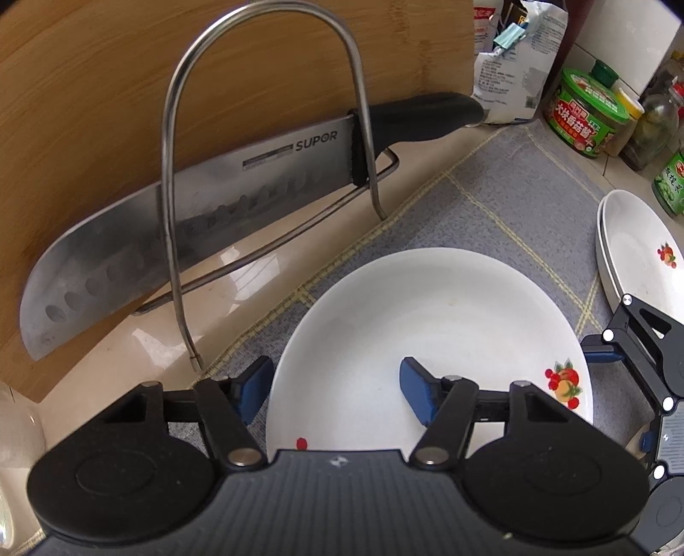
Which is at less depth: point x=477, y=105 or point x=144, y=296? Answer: Point x=144, y=296.
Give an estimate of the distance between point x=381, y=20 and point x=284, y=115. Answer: 0.079 m.
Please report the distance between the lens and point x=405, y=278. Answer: 0.165 m.
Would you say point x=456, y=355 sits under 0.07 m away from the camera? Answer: No.
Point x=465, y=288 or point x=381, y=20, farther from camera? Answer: Point x=465, y=288.
